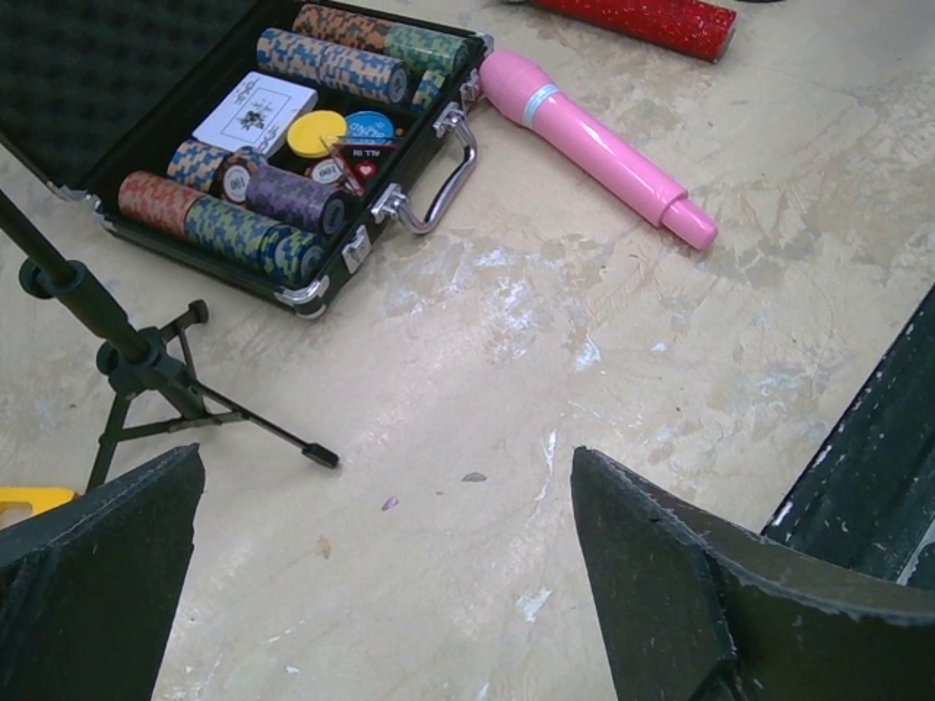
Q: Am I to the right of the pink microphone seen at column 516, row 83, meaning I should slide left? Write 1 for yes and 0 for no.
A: 0
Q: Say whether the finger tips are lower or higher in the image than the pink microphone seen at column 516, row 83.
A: lower
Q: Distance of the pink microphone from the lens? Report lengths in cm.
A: 49.4 centimeters
